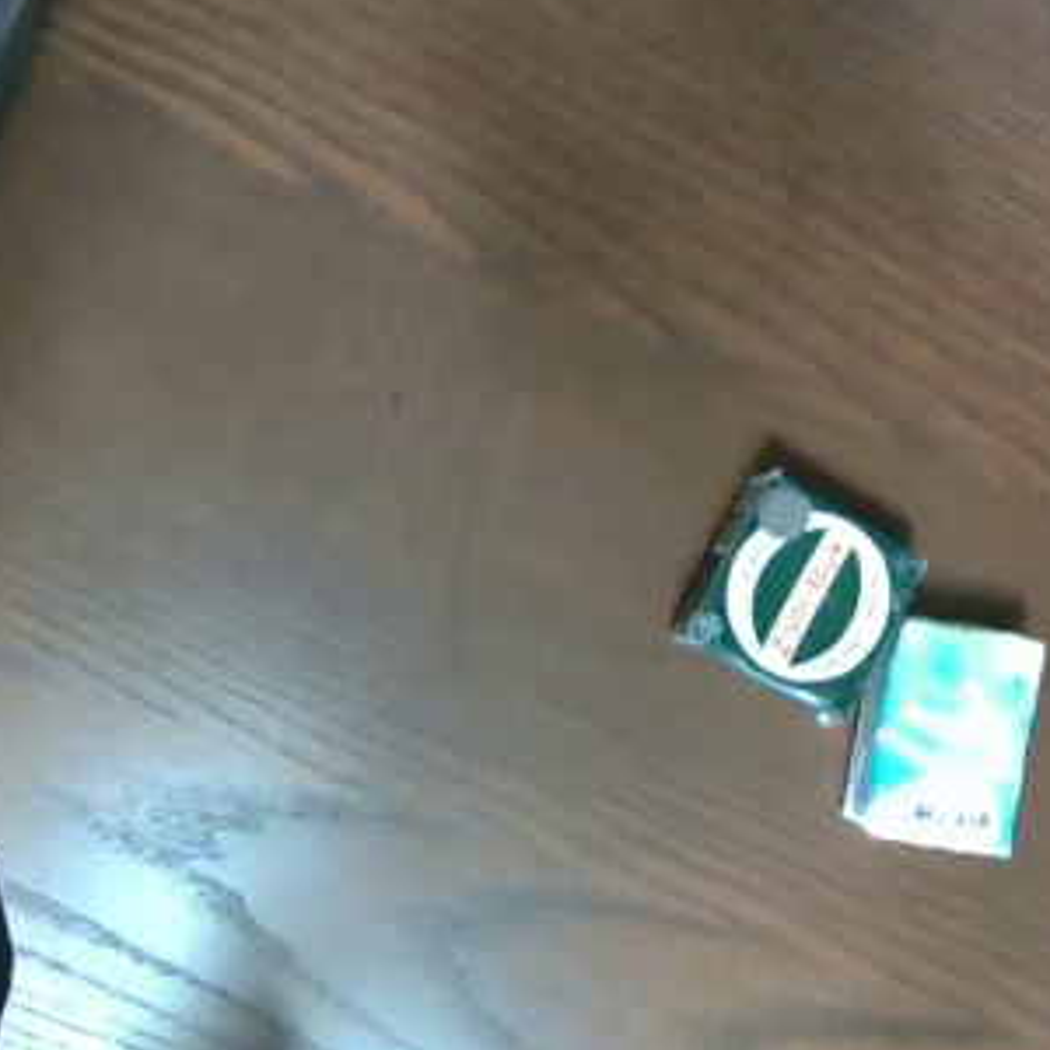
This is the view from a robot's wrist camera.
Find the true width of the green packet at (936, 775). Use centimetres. roughly 6 centimetres
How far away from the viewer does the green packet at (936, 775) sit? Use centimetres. roughly 38 centimetres
